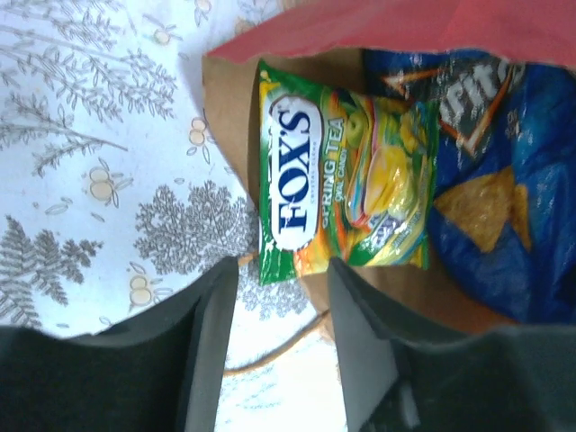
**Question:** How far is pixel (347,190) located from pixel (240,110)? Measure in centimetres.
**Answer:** 8.8

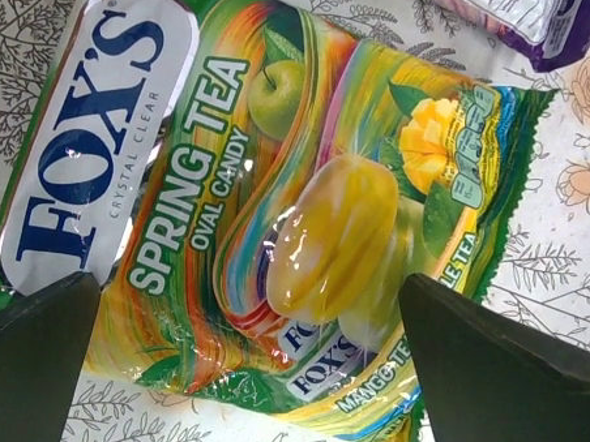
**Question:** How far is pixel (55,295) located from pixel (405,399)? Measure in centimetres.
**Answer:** 10.6

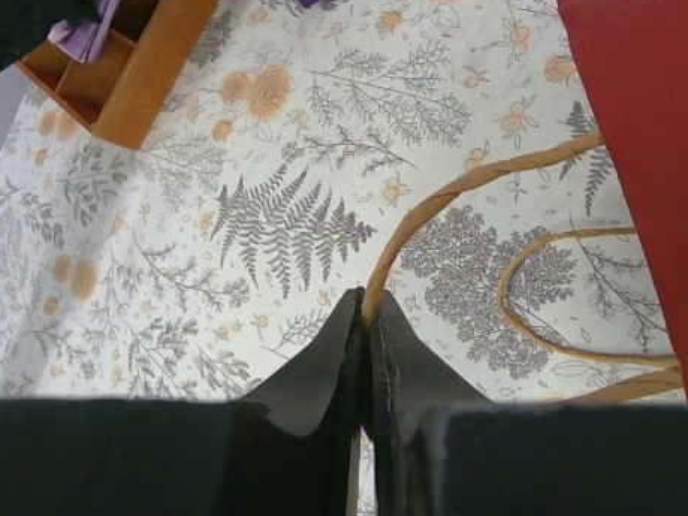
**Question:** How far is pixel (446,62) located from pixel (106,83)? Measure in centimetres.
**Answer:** 33.5

